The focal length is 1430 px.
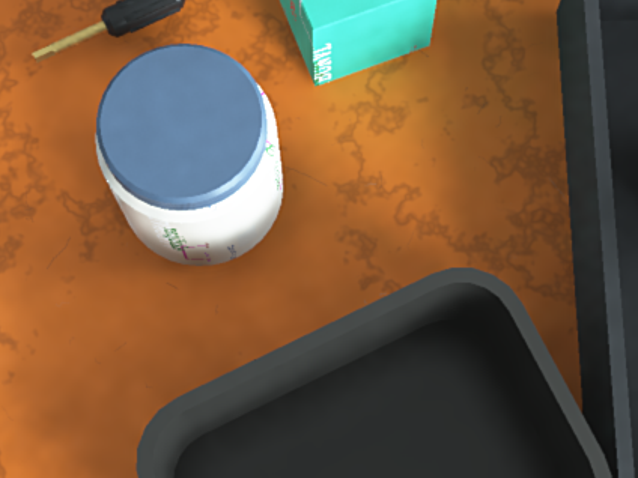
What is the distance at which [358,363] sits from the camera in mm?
674

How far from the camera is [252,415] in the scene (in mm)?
669

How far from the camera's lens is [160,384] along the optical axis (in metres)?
0.676

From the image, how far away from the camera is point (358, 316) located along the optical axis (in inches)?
23.67

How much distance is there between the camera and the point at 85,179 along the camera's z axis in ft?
2.306

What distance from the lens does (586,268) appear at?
65.3cm

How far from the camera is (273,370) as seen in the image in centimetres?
60.1

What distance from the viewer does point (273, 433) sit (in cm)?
66.6

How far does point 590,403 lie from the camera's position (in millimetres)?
649
